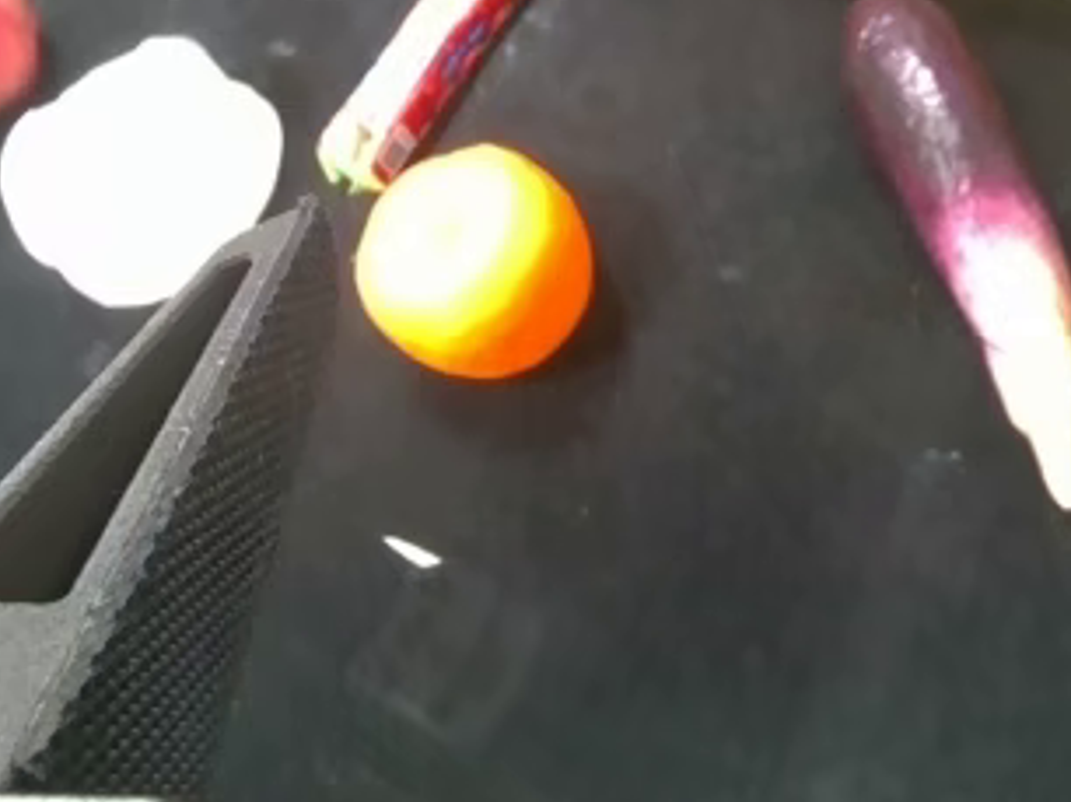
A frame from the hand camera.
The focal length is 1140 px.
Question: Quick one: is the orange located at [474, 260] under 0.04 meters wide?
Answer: no

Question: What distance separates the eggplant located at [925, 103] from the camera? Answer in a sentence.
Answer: The eggplant located at [925, 103] has a depth from the camera of 34.1 centimeters.

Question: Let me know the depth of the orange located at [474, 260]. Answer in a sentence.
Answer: The camera sees the orange located at [474, 260] at a depth of 34.6 centimeters.

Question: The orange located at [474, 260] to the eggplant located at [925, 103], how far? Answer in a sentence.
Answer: The distance of the orange located at [474, 260] from the eggplant located at [925, 103] is about 14.4 centimeters.

